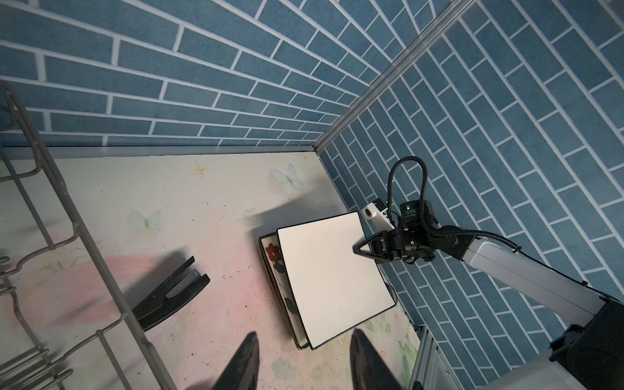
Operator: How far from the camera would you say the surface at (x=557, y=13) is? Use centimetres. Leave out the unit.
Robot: 46.7
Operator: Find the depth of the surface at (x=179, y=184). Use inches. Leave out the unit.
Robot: 15.8
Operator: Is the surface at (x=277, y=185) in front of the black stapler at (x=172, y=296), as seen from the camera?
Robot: nope
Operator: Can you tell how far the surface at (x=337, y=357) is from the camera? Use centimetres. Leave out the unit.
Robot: 46.8
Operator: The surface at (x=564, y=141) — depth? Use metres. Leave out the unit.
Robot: 0.495
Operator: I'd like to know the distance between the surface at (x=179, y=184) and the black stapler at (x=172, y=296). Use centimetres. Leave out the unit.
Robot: 18.9
